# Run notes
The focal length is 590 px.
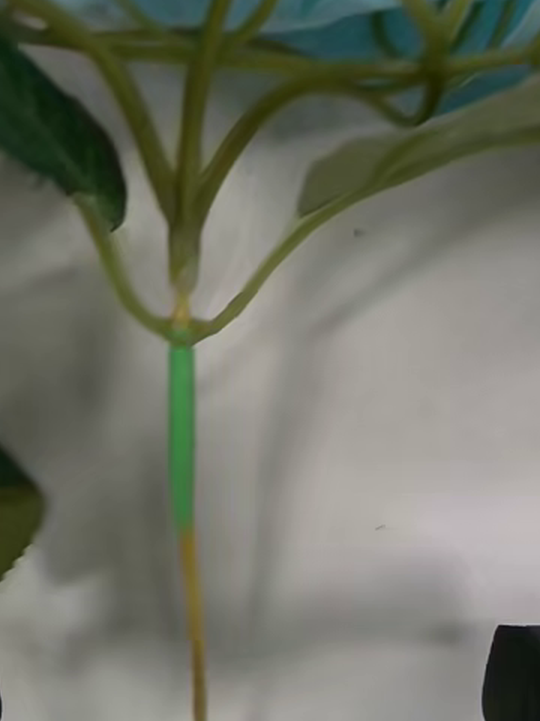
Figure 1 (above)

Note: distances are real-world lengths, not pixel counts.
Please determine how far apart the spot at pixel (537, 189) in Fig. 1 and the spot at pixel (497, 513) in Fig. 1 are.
0.055 meters
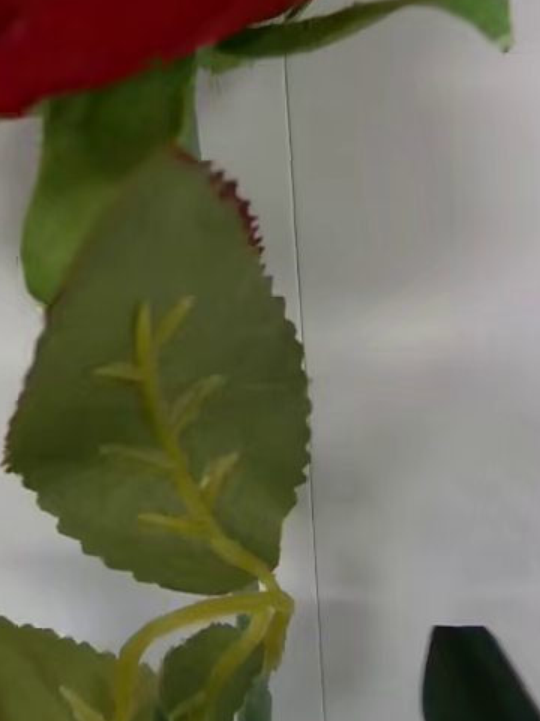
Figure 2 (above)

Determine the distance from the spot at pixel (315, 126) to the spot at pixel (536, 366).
0.058 meters
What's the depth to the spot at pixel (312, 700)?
0.125 meters
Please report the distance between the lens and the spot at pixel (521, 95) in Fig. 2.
0.099 meters
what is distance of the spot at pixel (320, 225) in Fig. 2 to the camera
0.104 meters
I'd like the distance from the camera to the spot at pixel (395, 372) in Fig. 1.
0.103 meters
